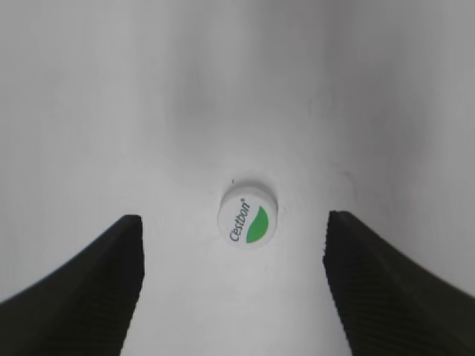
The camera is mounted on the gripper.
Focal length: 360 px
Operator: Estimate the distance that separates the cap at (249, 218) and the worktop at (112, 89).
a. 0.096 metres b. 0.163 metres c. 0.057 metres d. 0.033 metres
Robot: a. 0.096 metres
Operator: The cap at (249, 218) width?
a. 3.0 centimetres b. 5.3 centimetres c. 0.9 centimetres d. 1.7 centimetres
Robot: a. 3.0 centimetres
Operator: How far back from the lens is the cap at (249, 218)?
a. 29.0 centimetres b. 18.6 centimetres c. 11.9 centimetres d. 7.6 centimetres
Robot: b. 18.6 centimetres
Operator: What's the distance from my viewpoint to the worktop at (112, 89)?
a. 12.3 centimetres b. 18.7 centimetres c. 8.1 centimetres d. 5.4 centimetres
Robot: b. 18.7 centimetres
